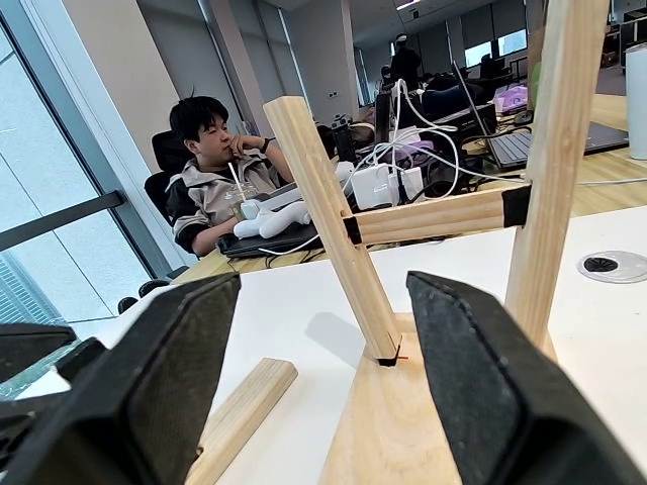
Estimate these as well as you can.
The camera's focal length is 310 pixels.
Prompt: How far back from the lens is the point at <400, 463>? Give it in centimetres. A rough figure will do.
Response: 17

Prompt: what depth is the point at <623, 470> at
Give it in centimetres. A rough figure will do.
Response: 4

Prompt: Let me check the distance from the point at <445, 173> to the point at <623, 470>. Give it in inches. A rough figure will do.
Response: 27

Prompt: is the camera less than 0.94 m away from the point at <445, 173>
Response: yes

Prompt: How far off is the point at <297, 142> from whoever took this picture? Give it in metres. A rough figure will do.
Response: 0.22

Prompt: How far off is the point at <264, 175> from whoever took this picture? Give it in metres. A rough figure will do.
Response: 1.29

